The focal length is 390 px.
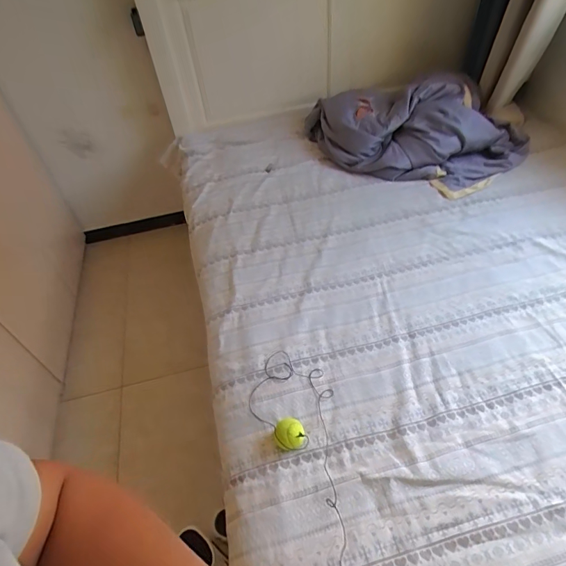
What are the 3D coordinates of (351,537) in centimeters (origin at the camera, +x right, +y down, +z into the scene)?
(13.0, 48.1, 74.0)

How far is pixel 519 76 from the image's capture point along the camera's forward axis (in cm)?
155.5

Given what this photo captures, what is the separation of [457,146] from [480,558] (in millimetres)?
1282

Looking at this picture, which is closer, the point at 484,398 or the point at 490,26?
the point at 484,398

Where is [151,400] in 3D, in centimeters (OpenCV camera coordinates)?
(-46.7, 41.7, 139.3)

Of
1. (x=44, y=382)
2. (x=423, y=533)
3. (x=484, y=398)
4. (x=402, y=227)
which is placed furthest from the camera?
(x=44, y=382)

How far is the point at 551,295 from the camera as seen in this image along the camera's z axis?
1.074 m

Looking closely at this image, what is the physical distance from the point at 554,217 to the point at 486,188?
239 millimetres

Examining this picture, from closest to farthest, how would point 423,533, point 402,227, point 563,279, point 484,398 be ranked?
1. point 423,533
2. point 484,398
3. point 563,279
4. point 402,227

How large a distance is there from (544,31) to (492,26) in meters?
0.202

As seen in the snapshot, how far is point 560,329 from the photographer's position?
39.43 inches

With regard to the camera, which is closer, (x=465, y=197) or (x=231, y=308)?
(x=231, y=308)

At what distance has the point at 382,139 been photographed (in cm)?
150.0

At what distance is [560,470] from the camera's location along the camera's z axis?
30.81 inches

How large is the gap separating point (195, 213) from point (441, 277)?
877 mm

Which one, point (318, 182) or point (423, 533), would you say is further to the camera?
point (318, 182)

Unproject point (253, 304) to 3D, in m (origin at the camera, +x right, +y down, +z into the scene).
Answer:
(-0.084, 0.063, 1.118)

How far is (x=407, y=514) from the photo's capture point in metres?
0.750

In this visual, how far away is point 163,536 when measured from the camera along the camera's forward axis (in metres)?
0.288

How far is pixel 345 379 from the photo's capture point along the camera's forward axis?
951 mm

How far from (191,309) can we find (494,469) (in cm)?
137.8

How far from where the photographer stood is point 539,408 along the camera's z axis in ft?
2.855

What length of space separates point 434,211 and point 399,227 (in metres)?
0.154
